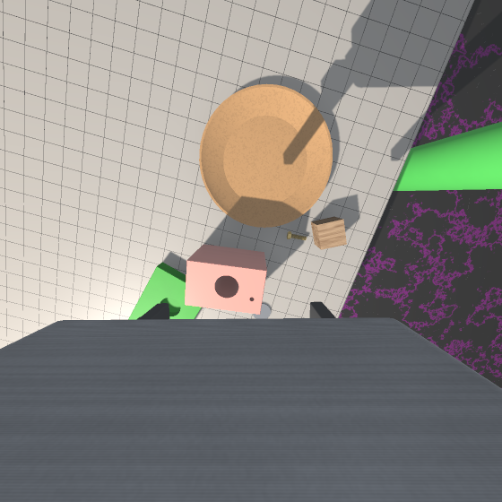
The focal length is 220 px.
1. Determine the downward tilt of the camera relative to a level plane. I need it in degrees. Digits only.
75
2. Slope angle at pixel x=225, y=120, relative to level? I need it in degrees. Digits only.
24
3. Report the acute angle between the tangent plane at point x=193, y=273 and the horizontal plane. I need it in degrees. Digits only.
0
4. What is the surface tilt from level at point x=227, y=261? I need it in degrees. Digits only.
89
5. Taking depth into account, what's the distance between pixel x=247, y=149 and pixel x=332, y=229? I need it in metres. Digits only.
0.118
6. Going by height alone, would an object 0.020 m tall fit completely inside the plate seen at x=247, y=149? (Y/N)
N
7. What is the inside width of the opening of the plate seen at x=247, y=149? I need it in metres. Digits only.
0.128
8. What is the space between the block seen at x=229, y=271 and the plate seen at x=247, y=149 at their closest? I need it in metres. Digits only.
0.030
